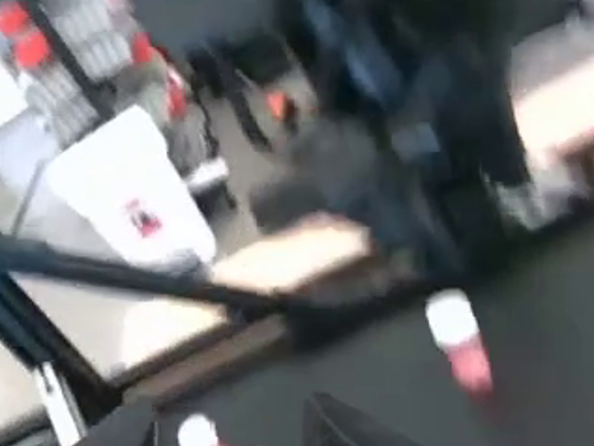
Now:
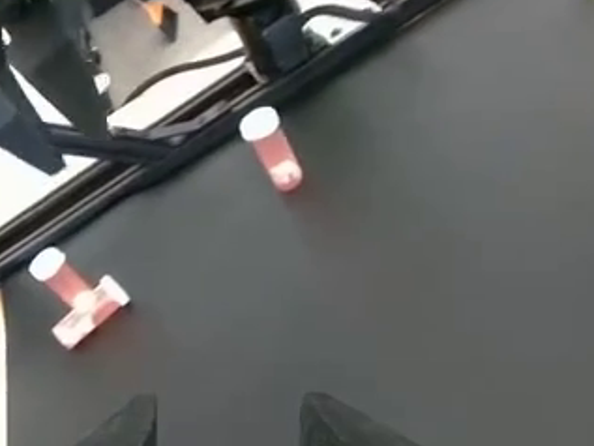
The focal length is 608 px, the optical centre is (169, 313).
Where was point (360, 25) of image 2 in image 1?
[562, 212]
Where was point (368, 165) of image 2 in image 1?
[576, 377]
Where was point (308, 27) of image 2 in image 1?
[496, 198]
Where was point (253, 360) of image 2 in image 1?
out of view
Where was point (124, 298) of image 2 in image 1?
out of view
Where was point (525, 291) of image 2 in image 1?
out of view
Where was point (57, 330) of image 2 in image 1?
out of view
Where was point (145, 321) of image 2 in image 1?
out of view
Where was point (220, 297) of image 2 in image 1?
out of view
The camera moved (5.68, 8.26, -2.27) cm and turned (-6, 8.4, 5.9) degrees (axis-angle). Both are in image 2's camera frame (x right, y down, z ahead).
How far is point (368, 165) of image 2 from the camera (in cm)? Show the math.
Same point in image 1: (576, 377)
Lens distortion: small
Without the rotation = (576, 377) rotated by (6, -8.4, -5.9) degrees = (458, 276)
Disparity in y = 276 − 165 = 111 px
Pixels from centre = 276 − 313 = -37 px
Depth = (focal length × move down − pixels from centre × move ahead) / disparity = (608 × 8.26 − (-37) × (-2.27)) / 111 = (5022.08 − 83.99) / 111 = 4938.09 / 111 = 44.5 cm
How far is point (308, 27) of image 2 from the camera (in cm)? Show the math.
Same point in image 1: (496, 198)
Lens distortion: small
Without the rotation = (496, 198) rotated by (6, -8.4, -5.9) degrees = (380, 112)
Disparity in y = 112 − 27 = 85 px
Pixels from centre = 112 − 313 = -201 px
Depth = (focal length × move down − pixels from centre × move ahead) / disparity = (608 × 8.26 − (-201) × (-2.27)) / 85 = (5022.08 − 456.27) / 85 = 4565.81 / 85 = 53.7 cm
